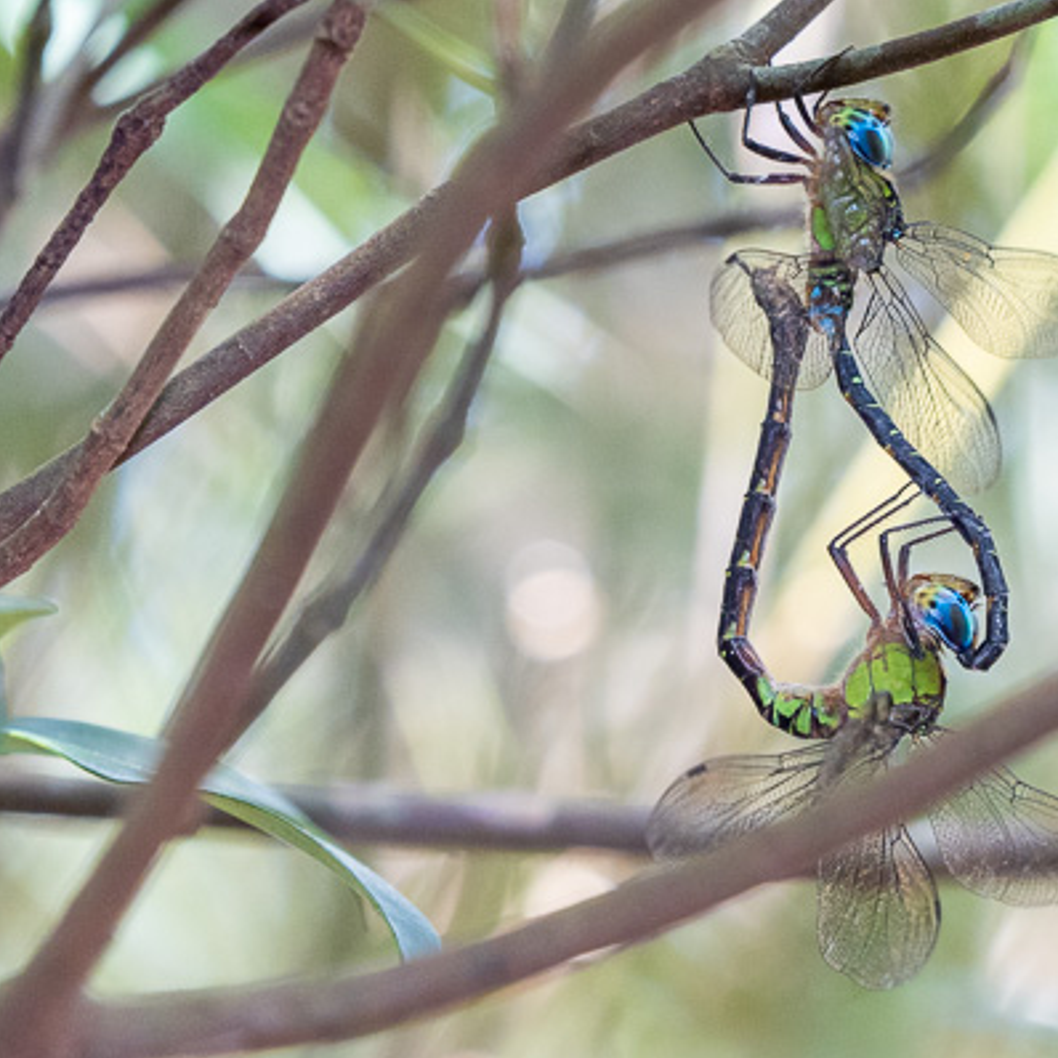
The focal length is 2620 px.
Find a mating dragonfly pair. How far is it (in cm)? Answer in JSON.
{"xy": [921, 607], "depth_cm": 30.9}
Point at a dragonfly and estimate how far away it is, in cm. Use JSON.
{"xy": [889, 312], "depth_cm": 33.1}
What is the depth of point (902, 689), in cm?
31.6
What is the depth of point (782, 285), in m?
0.308
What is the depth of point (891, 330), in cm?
33.2
